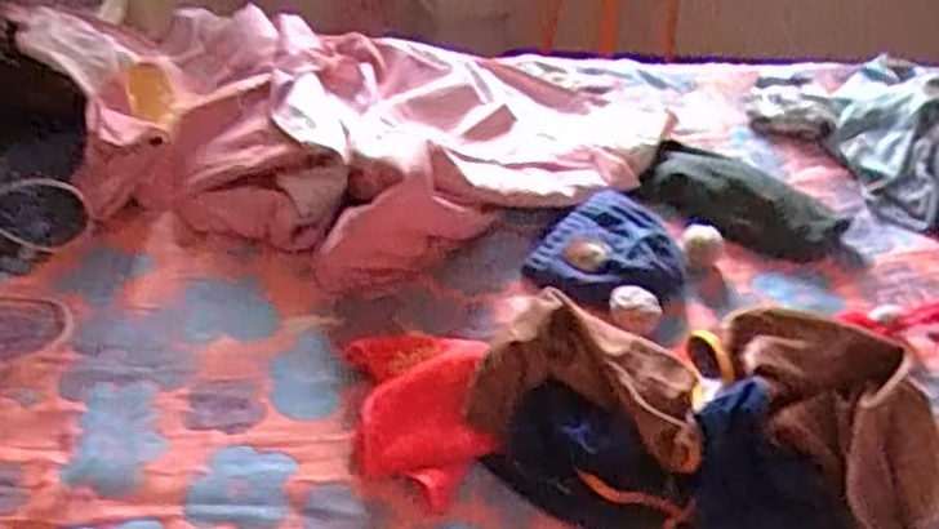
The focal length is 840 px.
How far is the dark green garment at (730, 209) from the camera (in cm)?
97.8
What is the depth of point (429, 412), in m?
0.70
